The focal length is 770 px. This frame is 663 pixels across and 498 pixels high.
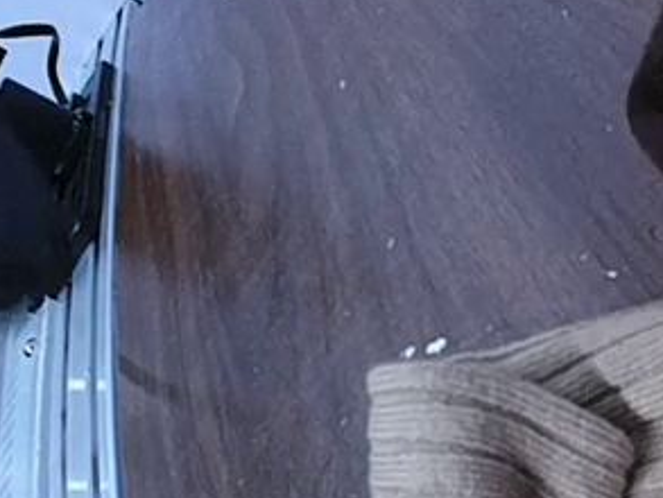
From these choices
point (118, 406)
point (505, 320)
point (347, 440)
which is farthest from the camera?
point (118, 406)

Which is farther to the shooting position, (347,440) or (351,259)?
(351,259)

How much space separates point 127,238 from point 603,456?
0.846 feet

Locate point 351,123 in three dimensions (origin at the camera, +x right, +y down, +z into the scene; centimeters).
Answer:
(0.5, -3.3, 20.2)

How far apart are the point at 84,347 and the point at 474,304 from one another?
217 mm

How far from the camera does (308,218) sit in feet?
0.65

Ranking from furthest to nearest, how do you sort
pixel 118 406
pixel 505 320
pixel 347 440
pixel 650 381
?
pixel 118 406
pixel 347 440
pixel 505 320
pixel 650 381

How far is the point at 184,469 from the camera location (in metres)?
0.20

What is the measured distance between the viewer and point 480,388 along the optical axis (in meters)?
0.10

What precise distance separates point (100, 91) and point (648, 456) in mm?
439

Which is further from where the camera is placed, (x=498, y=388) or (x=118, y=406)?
(x=118, y=406)

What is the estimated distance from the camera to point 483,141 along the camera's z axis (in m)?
0.15

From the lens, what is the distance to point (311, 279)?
18.6 cm

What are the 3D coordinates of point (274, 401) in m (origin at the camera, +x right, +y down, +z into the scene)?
(-0.014, 0.035, 0.178)

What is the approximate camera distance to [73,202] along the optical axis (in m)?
0.39

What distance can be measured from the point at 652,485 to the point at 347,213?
0.11 metres

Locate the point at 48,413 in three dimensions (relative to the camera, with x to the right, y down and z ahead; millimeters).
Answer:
(-126, 68, 317)

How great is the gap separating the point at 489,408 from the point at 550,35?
0.09 meters

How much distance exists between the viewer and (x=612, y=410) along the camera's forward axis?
0.10m

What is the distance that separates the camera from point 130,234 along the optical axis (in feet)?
1.05

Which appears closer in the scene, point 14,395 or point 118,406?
point 118,406

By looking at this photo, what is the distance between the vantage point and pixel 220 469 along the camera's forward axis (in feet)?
0.61

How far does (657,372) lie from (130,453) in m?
0.18
